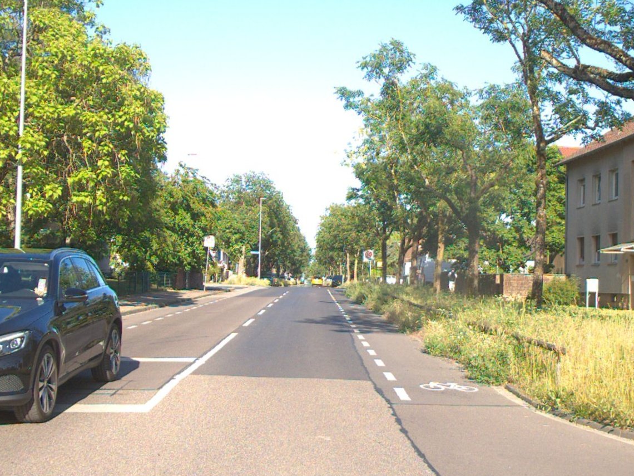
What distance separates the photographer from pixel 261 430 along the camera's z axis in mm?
8113

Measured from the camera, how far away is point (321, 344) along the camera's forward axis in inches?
693

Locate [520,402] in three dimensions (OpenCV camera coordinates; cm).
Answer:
(236, 182, 1034)

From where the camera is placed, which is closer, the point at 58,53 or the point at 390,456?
the point at 390,456

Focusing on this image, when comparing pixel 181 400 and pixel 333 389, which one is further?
pixel 333 389

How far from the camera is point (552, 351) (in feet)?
35.6

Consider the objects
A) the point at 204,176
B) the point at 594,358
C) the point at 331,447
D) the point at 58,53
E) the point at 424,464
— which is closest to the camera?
the point at 424,464

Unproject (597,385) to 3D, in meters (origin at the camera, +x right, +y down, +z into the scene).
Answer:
(2.96, 1.49, 9.40)

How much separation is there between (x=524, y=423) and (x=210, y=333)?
11866mm

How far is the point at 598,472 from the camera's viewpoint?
6.65 meters

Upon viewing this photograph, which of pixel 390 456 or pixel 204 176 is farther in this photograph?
pixel 204 176

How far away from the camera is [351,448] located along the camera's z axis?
24.2ft

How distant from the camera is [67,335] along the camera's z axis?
9223mm

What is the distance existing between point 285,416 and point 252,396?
46.4 inches

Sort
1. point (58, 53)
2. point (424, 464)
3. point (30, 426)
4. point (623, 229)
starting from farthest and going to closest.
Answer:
point (623, 229) → point (58, 53) → point (30, 426) → point (424, 464)

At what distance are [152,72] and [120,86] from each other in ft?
3.36

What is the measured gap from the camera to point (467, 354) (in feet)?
46.4

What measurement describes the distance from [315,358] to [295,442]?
7.18m

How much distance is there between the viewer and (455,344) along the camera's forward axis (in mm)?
16391

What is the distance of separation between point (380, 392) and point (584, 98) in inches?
579

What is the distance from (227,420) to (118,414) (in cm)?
119

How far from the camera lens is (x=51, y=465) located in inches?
256

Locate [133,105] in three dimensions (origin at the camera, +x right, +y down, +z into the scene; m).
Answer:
(-5.32, -3.65, 26.18)
